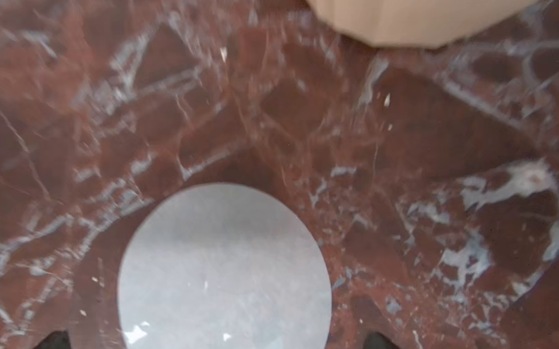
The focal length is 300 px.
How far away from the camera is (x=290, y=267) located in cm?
17.6

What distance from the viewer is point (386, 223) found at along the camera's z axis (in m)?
0.189

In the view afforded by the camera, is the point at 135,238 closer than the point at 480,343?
Yes

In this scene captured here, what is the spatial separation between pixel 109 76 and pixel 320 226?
157 millimetres

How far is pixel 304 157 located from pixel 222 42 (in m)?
0.086

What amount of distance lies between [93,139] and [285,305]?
14.9 cm

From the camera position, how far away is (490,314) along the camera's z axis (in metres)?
0.191

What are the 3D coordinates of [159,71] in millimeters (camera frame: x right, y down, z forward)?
(-77, -62, 179)

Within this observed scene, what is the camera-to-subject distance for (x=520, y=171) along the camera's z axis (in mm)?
205

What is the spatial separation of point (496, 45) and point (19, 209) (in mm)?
307

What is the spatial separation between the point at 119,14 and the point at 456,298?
0.843 feet

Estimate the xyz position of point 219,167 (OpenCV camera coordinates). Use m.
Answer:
(-0.037, -0.004, 0.177)

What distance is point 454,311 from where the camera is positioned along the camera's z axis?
18.8cm

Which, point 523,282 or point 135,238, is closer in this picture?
point 135,238

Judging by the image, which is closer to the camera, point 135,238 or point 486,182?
point 135,238

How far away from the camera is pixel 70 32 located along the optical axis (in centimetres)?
17.3

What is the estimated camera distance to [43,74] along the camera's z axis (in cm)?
16.6

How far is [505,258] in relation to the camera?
0.644ft

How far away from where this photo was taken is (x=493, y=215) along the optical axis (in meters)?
0.199

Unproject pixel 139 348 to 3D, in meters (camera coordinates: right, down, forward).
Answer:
(-0.079, 0.093, 0.156)
